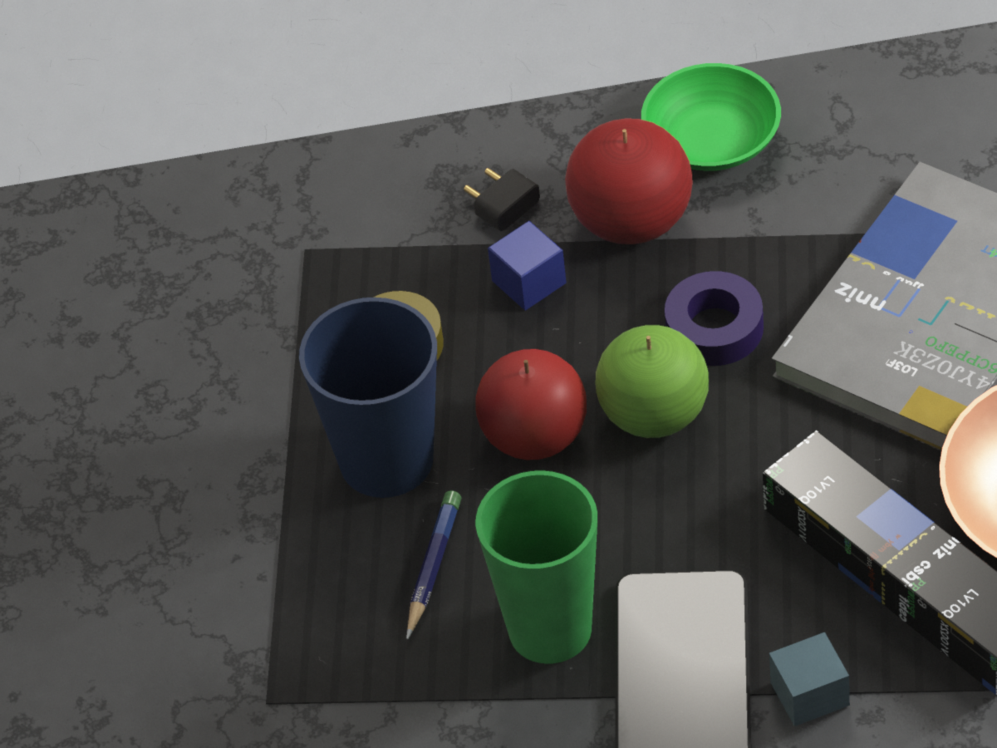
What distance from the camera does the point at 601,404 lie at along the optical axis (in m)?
2.392

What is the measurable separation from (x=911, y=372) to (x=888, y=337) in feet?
0.100

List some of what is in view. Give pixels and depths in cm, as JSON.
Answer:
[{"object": "charger", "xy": [504, 199], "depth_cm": 252.0}, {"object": "bowl", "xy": [715, 113], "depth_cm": 256.9}]

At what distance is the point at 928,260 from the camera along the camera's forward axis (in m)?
2.456

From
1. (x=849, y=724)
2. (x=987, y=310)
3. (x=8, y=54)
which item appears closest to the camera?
(x=849, y=724)

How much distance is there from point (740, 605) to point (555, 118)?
414mm

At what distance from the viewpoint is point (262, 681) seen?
2321mm

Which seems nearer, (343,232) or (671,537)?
(671,537)

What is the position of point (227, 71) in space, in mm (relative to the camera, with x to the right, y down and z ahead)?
(-265, -295, 3907)

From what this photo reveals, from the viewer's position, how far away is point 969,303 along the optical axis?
2.432m

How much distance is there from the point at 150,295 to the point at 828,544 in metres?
0.476

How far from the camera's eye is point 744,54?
386.4 centimetres

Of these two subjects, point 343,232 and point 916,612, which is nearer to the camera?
point 916,612

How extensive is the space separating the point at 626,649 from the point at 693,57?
163.6cm

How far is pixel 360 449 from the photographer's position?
7.718ft

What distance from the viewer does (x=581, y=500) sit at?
226.0 centimetres

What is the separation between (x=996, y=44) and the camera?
2.592 metres

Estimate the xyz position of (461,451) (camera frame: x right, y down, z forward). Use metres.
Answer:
(-0.022, 0.047, 2.415)
